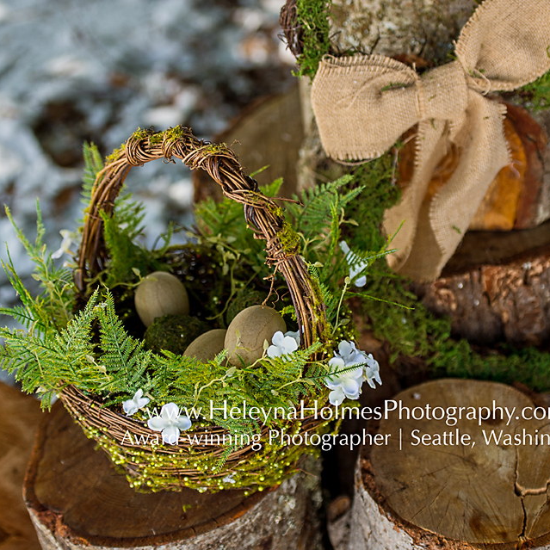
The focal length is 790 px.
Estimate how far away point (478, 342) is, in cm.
76.5
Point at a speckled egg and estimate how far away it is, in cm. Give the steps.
Location: (160, 297)
Endpoints: (134, 303), (185, 291)
Span in the image = sqrt((185 - 134)^2 + (303 - 291)^2) = 52 px
Real span: about 4.4 cm
Depth = focal length * real span / span in the image = 790 * 4.4 / 52 = 66.8 cm
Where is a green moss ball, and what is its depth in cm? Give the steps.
Location: (173, 333)
Endpoints: (144, 340), (207, 324)
Span in the image = sqrt((207 - 144)^2 + (340 - 324)^2) = 65 px
Real span: about 5.3 cm
Depth = focal length * real span / span in the image = 790 * 5.3 / 65 = 64.4 cm
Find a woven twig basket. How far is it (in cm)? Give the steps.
Location: (302, 294)
Endpoints: (186, 129), (201, 488)
Span in the image = sqrt((201 - 186)^2 + (488 - 129)^2) = 359 px
Real span: about 26.7 cm
Depth = focal length * real span / span in the image = 790 * 26.7 / 359 = 58.8 cm
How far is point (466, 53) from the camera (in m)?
0.636
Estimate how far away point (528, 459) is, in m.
0.655
